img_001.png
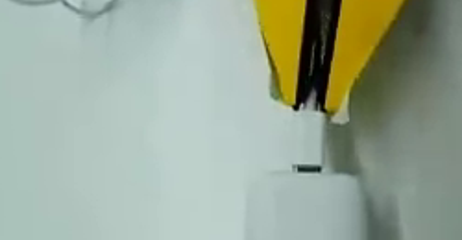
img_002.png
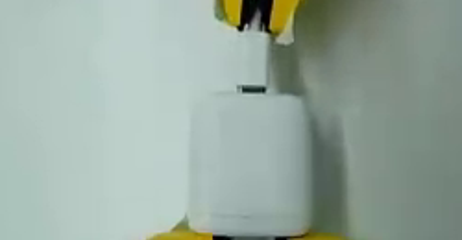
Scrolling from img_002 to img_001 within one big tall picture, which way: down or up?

up

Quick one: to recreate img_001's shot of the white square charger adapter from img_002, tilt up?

yes

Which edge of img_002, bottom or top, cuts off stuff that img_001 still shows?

top

